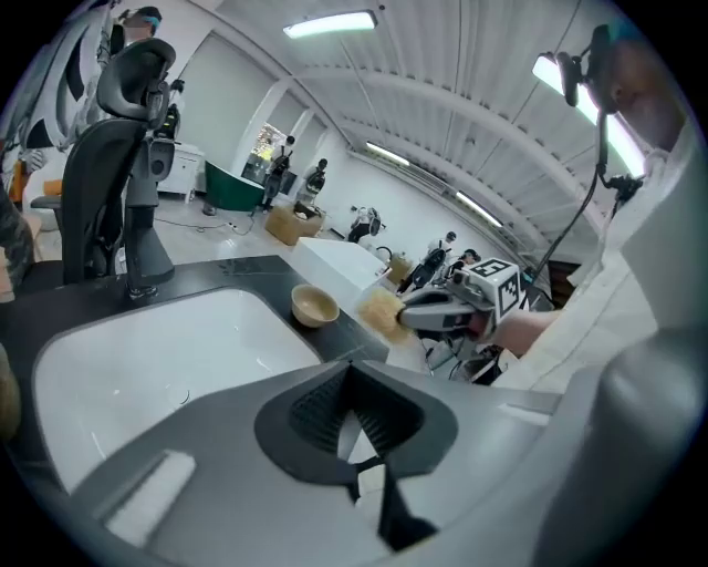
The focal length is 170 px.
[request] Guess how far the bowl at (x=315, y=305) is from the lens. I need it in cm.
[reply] 42.1cm
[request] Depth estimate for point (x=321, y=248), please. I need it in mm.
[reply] 1501mm
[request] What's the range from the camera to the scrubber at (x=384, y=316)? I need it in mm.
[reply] 213mm
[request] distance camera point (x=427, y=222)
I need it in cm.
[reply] 385.8cm
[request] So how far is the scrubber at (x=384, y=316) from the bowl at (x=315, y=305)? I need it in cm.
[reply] 24.7cm
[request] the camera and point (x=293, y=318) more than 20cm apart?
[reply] Yes
